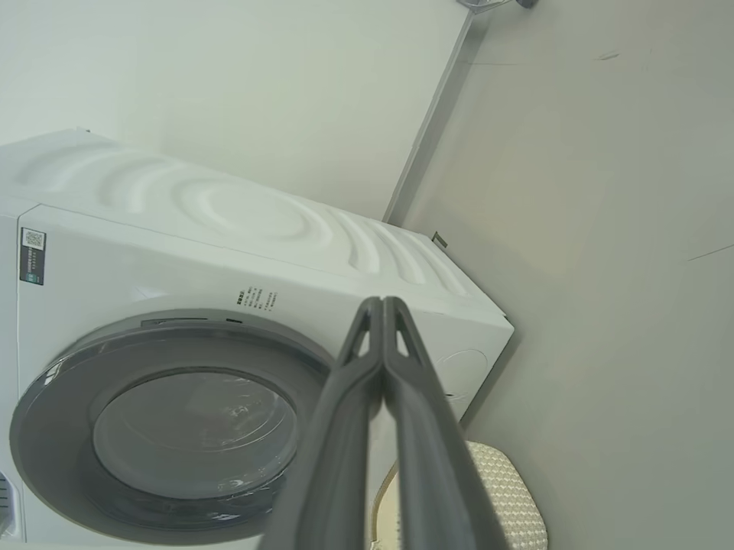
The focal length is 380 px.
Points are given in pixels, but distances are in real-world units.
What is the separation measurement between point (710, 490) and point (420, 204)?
0.971m

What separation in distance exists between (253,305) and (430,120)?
78.6 cm

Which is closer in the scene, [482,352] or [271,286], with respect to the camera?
[271,286]

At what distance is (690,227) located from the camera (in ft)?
1.428

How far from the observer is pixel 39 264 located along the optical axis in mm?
453

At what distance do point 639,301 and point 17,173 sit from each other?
847 mm

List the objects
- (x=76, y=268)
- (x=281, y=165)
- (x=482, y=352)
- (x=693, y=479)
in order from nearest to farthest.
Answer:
(x=693, y=479)
(x=76, y=268)
(x=482, y=352)
(x=281, y=165)

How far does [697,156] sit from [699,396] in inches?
11.50

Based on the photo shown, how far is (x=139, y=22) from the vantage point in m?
0.843

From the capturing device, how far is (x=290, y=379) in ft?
1.727

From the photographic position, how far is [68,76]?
85.1cm

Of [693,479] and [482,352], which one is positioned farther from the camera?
[482,352]

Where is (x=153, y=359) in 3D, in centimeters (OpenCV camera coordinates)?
(-28.1, 11.1, 48.2)

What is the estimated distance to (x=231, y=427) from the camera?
1.939 ft

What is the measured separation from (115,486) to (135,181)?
493 millimetres

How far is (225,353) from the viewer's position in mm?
494

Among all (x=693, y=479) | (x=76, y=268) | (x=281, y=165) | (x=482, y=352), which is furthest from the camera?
(x=281, y=165)

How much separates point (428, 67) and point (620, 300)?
0.775 meters

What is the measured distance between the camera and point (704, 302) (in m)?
0.392

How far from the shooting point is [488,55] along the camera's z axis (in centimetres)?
107.7

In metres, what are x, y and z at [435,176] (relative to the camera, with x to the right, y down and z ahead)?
(0.204, -0.293, 1.149)

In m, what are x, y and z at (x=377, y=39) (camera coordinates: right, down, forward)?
(0.024, -0.572, 0.950)
